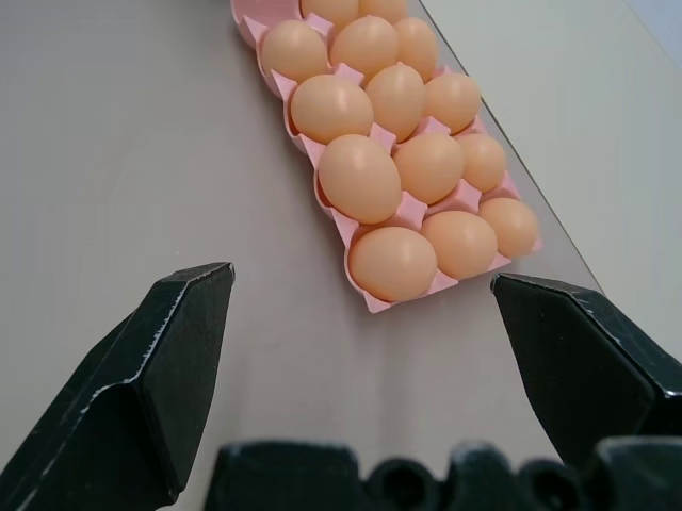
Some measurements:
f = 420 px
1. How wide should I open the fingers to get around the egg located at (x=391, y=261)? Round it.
4 centimetres
